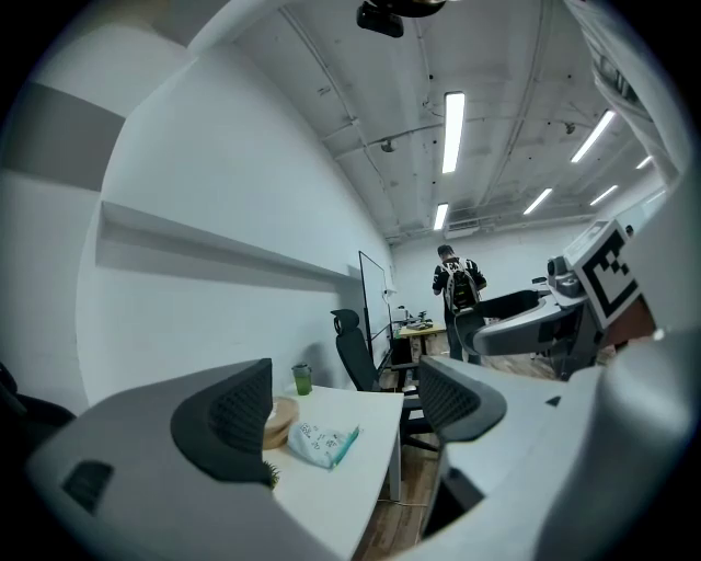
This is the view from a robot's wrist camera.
The z-distance from the camera to the spot at pixel (445, 194) is 3053 mm.
From where the picture was taken, the spot at pixel (253, 240) is about 660 mm away.
Taking depth into account, the spot at pixel (408, 282) and the spot at pixel (260, 422) are 4909 mm apart.
From the camera's viewpoint, the farther of the spot at pixel (260, 422) and the spot at pixel (408, 282) is the spot at pixel (408, 282).
Between the spot at pixel (309, 325) and the spot at pixel (390, 187), the one lying at greater depth is the spot at pixel (390, 187).
The distance of the spot at pixel (253, 240) from the spot at pixel (395, 421) is about 890 mm.
